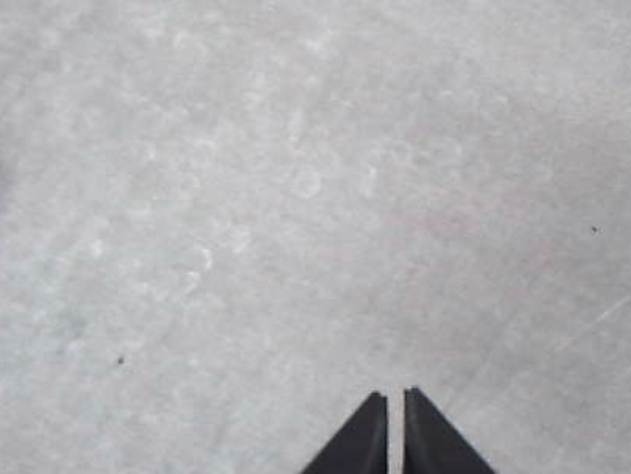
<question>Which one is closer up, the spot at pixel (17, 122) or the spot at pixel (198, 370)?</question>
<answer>the spot at pixel (198, 370)</answer>
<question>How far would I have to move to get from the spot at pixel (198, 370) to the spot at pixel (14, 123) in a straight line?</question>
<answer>roughly 0.161 metres</answer>
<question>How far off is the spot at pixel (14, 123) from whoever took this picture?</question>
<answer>roughly 0.376 metres</answer>
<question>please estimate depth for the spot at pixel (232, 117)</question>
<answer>roughly 0.363 metres</answer>
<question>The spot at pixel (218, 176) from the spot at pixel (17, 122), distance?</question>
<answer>roughly 0.108 metres</answer>
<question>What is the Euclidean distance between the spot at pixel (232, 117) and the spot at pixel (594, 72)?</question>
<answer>roughly 0.185 metres</answer>
